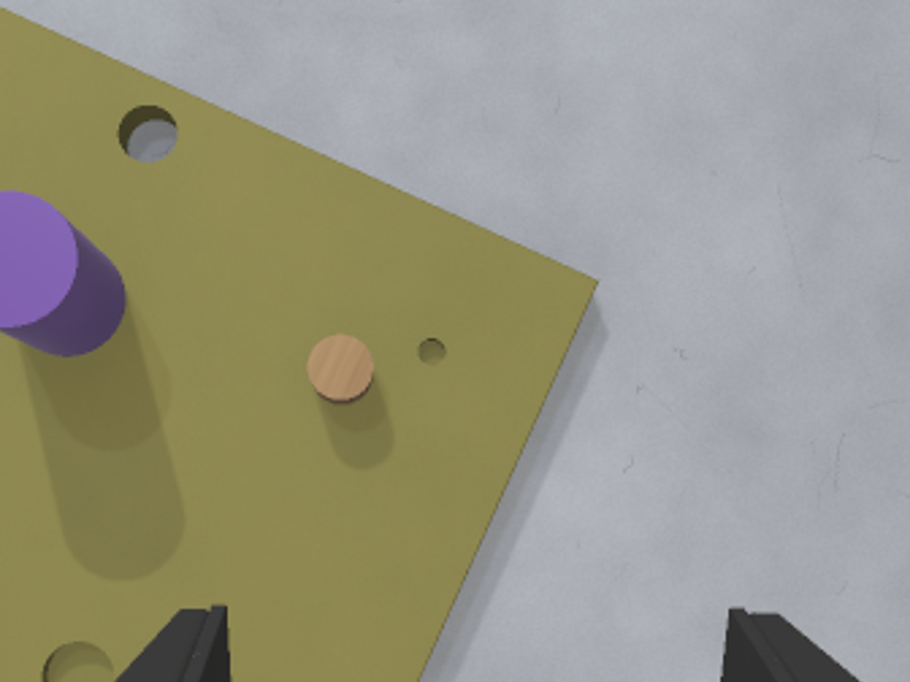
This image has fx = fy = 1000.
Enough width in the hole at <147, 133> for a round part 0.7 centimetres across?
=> yes
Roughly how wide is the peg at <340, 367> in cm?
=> 1.5 centimetres
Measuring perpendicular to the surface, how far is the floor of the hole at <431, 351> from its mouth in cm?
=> 0.3 centimetres
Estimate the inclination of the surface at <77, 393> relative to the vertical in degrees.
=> 90°
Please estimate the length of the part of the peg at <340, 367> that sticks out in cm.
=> 1.2 centimetres
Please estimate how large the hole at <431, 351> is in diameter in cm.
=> 0.7 centimetres
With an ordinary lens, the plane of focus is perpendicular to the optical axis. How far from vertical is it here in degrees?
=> 79°
